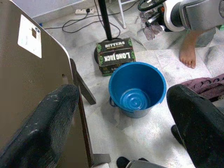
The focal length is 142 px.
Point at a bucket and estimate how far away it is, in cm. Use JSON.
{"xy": [136, 88], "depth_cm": 87.2}
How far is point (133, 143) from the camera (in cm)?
75.4
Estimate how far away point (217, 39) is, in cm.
102.1
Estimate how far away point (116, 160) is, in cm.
72.8
